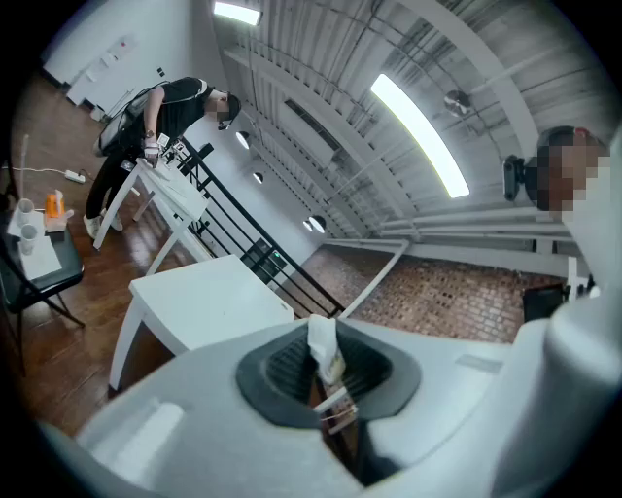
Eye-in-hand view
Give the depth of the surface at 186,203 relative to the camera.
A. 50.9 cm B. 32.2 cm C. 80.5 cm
C.
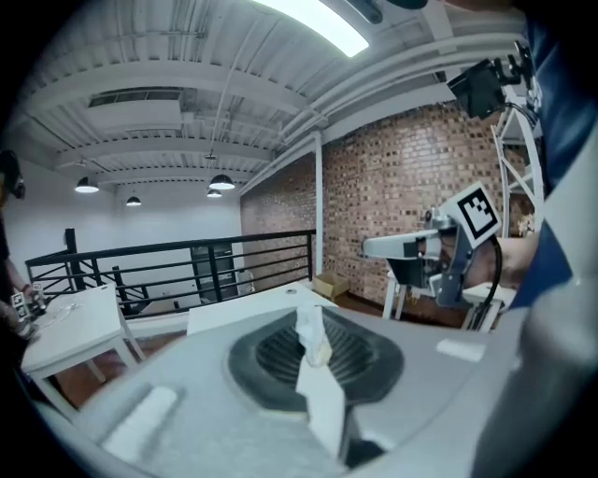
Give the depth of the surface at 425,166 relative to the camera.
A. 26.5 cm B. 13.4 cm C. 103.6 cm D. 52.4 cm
C.
